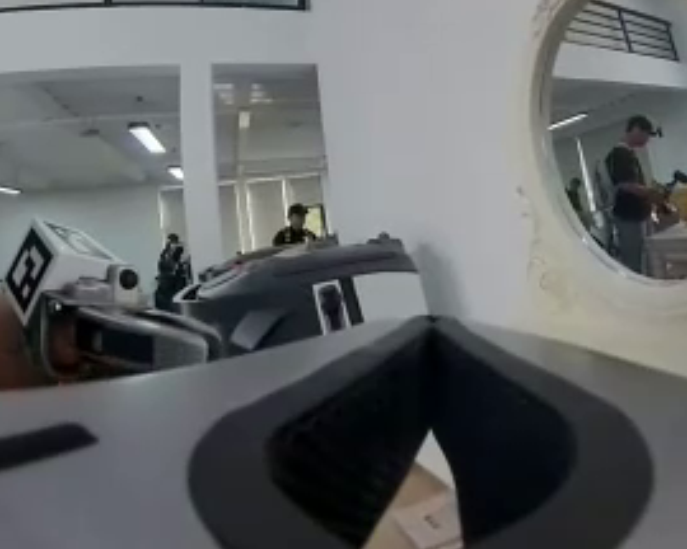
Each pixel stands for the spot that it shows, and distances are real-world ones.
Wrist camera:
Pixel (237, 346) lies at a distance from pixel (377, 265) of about 0.44m.
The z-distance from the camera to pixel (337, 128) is 2.39m.
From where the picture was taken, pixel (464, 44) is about 0.88m away.
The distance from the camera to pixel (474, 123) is 0.94m.
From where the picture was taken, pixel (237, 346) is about 1.03m away.
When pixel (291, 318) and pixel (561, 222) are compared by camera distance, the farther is pixel (291, 318).
